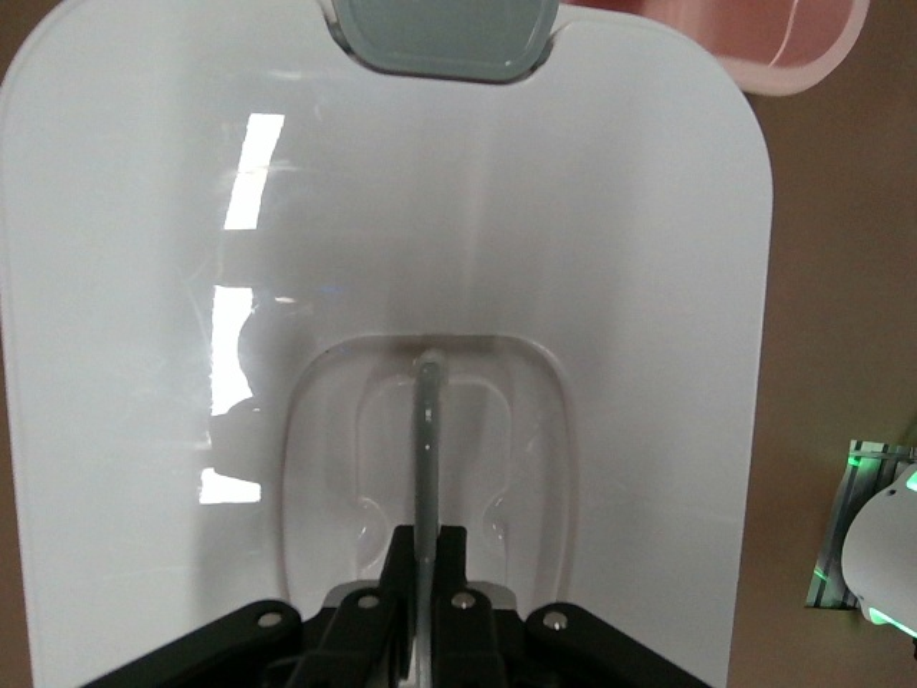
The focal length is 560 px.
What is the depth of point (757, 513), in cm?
56.8
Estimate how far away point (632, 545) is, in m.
0.193
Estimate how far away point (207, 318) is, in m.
0.170
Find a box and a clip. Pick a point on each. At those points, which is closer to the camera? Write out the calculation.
Box: at (773, 43), depth ≈ 34.4 cm
Clip: at (443, 37), depth ≈ 16.2 cm
Comparison: 16.2 < 34.4
Answer: clip
